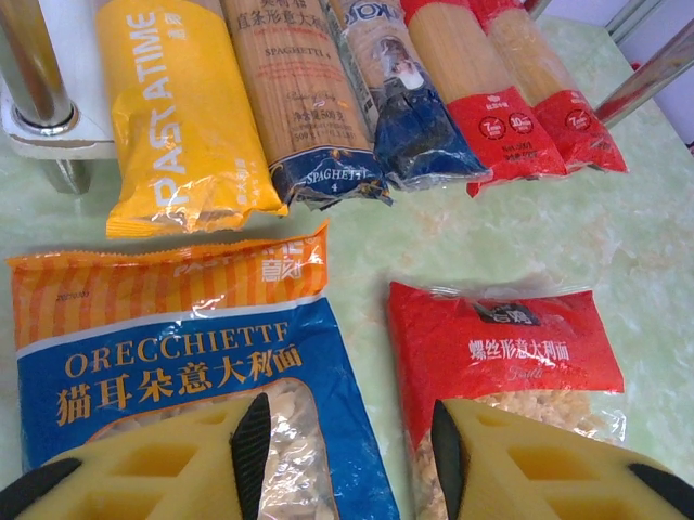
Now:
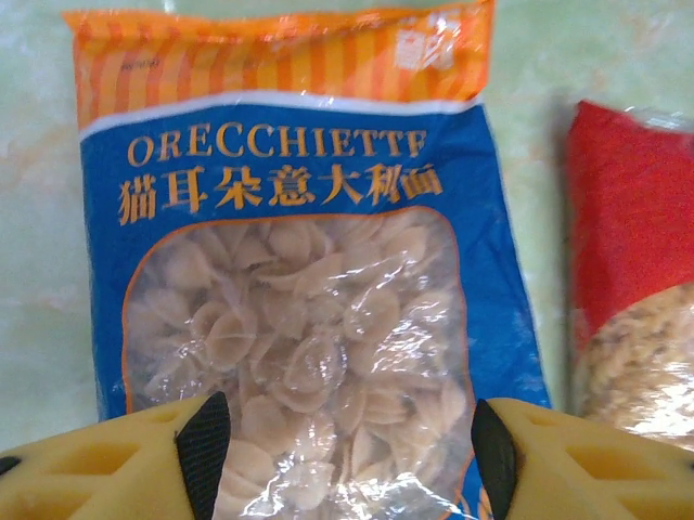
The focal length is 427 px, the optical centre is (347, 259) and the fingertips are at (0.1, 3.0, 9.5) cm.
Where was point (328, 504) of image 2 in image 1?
out of view
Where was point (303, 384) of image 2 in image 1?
out of view
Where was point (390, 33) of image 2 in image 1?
[258, 260]
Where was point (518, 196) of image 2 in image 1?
[361, 350]
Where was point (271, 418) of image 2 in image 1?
out of view
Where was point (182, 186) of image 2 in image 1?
[112, 390]
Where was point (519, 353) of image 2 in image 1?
[369, 473]
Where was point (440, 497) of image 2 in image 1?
out of view
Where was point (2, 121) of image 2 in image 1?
out of view
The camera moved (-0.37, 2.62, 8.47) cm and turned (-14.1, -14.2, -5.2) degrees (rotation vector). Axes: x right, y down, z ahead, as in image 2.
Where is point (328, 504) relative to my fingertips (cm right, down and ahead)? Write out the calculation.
In image 1: out of view, so can't triangulate
Estimated depth ≈ 14.9 cm
Right of the camera = (x − centre x) × depth / focal length = (328 − 347) × 14.9 / 427 = -0.7 cm
Down from the camera = (y − centre y) × depth / focal length = (504 − 259) × 14.9 / 427 = 8.5 cm
Offset = (right, down, depth) − fingertips = (-0.7, 8.5, 14.9) − (0.1, 3.0, 9.5) = (-0.8, 5.5, 5.4) cm
Is that point where the fingertips would close? no
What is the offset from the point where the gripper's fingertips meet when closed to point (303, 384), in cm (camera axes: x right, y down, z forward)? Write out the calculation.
In image 1: out of view, so can't triangulate
Estimated depth ≈ 14.8 cm
Right of the camera = (x − centre x) × depth / focal length = (303 − 347) × 14.8 / 427 = -1.5 cm
Down from the camera = (y − centre y) × depth / focal length = (384 − 259) × 14.8 / 427 = 4.3 cm
Offset = (right, down, depth) − fingertips = (-1.5, 4.3, 14.8) − (0.1, 3.0, 9.5) = (-1.6, 1.3, 5.3) cm
Is that point where the fingertips would close? no
